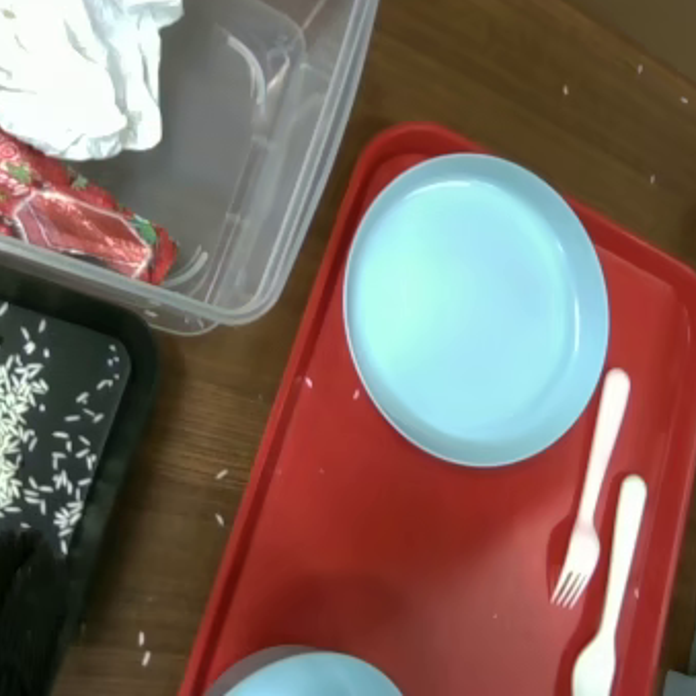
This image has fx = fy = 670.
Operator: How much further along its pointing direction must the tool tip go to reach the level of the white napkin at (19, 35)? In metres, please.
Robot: roughly 0.236 m
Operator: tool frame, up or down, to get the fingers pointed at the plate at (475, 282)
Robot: down
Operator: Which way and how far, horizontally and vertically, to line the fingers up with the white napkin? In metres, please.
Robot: 0.155 m left; 0.060 m up
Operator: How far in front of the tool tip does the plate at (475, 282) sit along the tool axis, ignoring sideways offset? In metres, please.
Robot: roughly 0.310 m
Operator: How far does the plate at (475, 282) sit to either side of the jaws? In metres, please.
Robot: 0.057 m right
